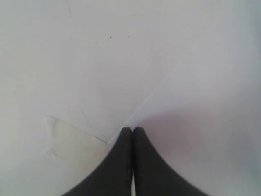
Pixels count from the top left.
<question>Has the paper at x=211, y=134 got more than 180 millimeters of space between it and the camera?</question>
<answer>no</answer>
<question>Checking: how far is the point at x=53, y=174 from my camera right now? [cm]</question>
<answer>Somewhere near 11.2 centimeters.</answer>
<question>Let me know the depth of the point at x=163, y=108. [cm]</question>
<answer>It's about 13.5 centimeters away.</answer>
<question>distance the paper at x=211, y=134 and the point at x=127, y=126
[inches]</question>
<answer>Estimated: 2.4 inches.</answer>
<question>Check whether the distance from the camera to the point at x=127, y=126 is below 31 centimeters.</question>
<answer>yes</answer>
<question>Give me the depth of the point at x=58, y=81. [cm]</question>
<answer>Somewhere near 12.1 centimeters.</answer>
